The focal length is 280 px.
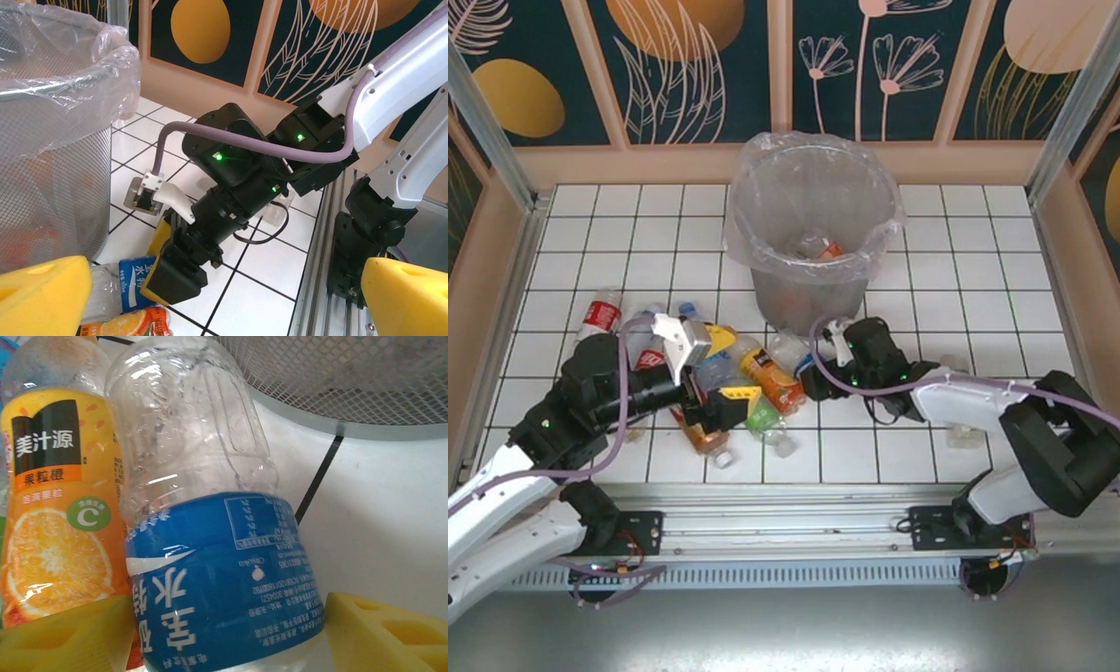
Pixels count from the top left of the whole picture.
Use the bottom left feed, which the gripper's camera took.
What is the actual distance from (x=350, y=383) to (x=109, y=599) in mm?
108

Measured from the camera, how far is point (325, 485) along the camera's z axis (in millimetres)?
131

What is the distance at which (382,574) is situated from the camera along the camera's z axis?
0.376 ft

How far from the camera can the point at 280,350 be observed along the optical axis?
0.10 metres

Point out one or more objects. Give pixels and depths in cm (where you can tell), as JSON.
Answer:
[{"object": "orange juice bottle", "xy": [56, 531], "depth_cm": 10.3}, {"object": "clear blue-labelled bottle", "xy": [217, 574]}]

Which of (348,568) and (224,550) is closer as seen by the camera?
(224,550)

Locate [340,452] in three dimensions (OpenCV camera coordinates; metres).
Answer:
(0.056, -0.026, 0.132)

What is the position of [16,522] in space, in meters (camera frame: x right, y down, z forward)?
(-0.081, 0.006, 0.107)

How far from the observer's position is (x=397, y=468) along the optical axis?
12.2 cm

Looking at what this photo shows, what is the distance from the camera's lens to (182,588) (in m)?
0.07

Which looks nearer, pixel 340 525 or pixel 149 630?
pixel 149 630

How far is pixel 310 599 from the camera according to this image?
0.08 m

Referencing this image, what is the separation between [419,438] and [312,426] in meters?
0.05

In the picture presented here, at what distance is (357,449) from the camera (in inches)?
5.09

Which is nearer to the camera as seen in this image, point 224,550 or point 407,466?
point 224,550

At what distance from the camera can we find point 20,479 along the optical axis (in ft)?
0.37

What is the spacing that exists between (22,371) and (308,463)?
0.14 meters
